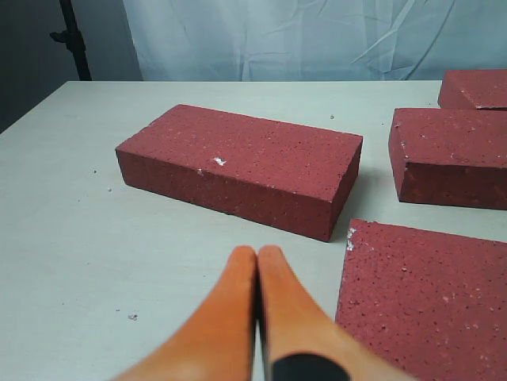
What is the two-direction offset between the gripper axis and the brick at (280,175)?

right 2.4 cm, then down 5.8 cm

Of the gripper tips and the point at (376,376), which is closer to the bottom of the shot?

the point at (376,376)

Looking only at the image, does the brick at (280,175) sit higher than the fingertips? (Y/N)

Y

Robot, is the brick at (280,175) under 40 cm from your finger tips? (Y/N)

Y

